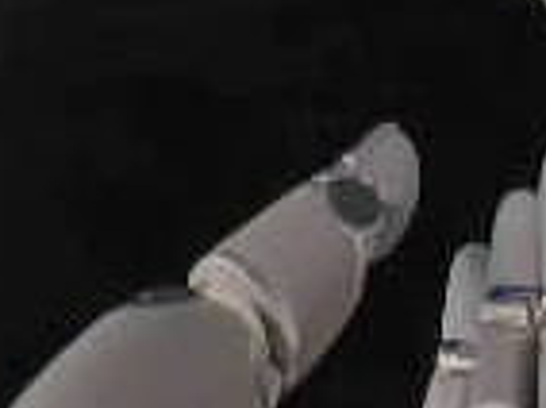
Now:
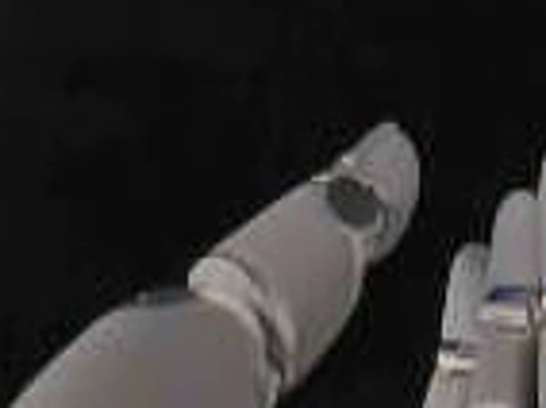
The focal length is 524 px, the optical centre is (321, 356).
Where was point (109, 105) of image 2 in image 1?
[128, 132]
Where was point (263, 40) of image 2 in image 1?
[282, 73]
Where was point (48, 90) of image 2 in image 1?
[67, 113]
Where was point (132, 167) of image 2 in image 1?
[151, 195]
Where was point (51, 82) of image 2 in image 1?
[71, 106]
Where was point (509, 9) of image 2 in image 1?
[525, 49]
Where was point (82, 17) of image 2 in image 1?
[102, 41]
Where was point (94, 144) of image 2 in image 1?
[113, 170]
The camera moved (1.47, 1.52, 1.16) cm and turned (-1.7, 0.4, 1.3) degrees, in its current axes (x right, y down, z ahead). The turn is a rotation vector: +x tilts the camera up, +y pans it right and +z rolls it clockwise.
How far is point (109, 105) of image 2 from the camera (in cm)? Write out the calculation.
Match in image 1: (128, 132)
Lens distortion: too large to triangulate
Estimated depth ~ 76.6 cm
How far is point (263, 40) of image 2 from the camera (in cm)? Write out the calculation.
Match in image 1: (282, 73)
Lens distortion: too large to triangulate
Estimated depth ~ 75.9 cm
